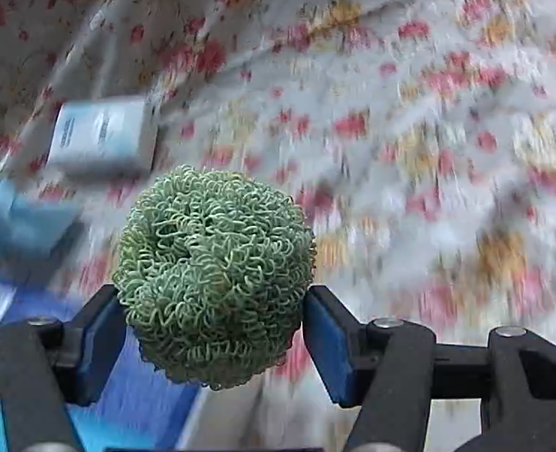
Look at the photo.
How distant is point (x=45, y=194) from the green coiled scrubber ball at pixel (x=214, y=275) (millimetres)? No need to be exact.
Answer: Approx. 327 millimetres
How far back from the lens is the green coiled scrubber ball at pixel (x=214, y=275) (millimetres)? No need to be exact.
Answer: Approx. 114 millimetres
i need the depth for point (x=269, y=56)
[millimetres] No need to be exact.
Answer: Approx. 430 millimetres
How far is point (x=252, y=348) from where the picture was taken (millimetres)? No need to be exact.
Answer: Approx. 117 millimetres
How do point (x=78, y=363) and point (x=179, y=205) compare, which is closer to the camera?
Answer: Point (x=78, y=363)
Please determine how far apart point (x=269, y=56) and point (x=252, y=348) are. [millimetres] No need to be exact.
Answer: Approx. 351 millimetres
